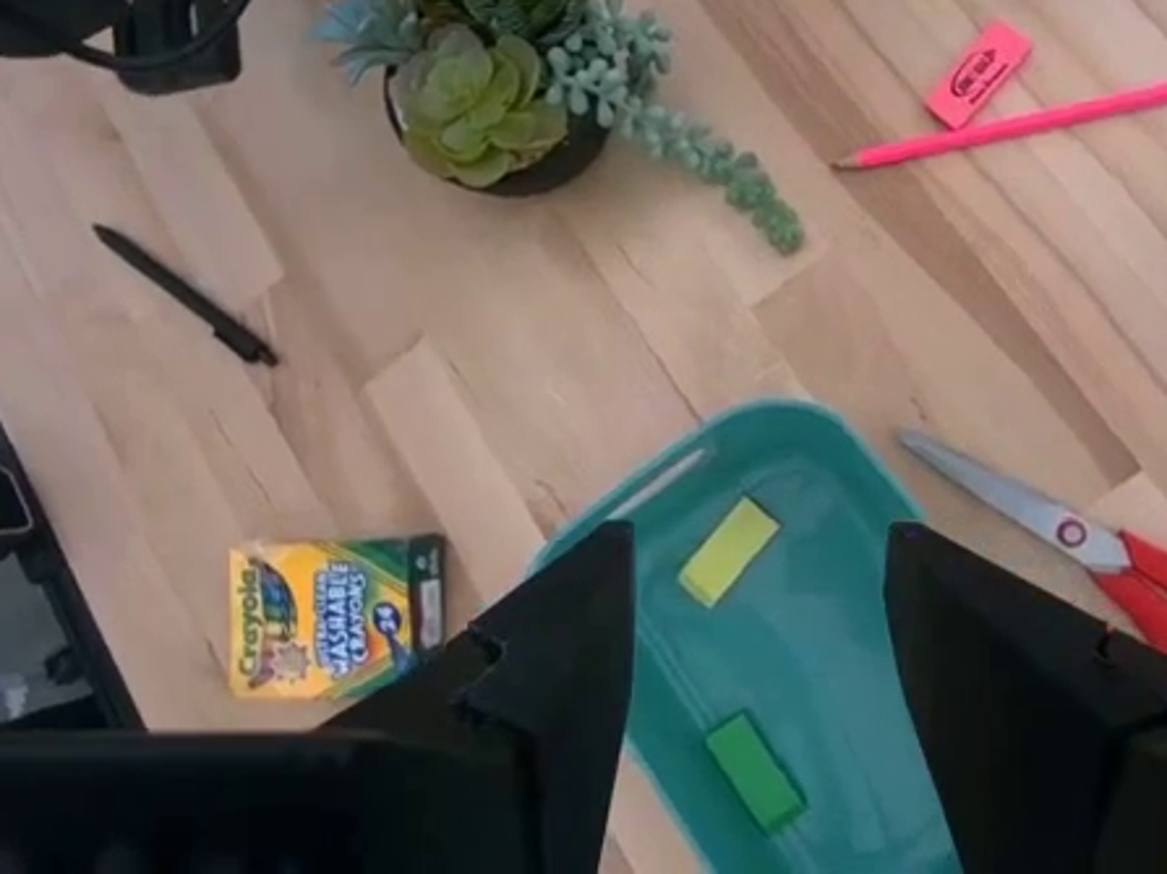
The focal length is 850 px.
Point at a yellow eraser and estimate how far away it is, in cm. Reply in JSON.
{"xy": [727, 549], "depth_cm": 37.2}
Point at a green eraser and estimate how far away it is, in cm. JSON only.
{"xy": [753, 770], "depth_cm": 36.0}
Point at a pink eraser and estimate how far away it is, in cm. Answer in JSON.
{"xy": [980, 74], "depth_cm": 36.8}
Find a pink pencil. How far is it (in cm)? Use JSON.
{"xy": [1050, 116], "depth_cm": 36.0}
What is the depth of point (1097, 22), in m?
0.36
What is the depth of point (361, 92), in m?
0.45
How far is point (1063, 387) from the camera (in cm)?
35.4
